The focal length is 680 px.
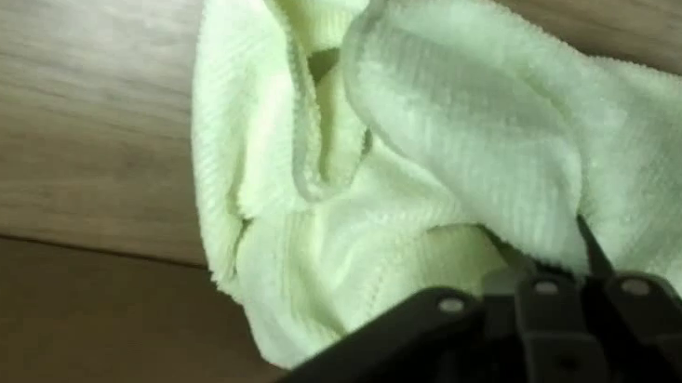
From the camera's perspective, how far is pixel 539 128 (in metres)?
0.149

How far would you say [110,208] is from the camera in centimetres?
28.4

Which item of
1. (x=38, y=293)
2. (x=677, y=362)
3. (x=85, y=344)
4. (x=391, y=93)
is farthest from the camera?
(x=38, y=293)

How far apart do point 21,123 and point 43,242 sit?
51 mm

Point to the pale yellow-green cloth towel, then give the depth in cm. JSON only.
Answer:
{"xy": [462, 114], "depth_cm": 15.0}

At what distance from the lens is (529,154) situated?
14.6 cm

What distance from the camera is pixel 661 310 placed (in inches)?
4.53

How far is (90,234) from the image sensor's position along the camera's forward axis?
0.290 metres

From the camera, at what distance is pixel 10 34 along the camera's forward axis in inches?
10.12

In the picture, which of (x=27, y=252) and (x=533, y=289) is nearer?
(x=533, y=289)

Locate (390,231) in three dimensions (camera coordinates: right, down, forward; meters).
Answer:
(0.013, 0.010, 0.172)

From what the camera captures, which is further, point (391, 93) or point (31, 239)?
point (31, 239)

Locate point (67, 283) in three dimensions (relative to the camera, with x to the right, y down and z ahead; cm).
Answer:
(-10.0, 3.4, 26.8)

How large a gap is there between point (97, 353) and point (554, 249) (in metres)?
0.159

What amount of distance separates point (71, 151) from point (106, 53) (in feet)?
0.141

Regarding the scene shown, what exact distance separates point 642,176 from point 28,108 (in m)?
0.219

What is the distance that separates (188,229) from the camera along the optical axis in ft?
0.932

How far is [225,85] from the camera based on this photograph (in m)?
0.192
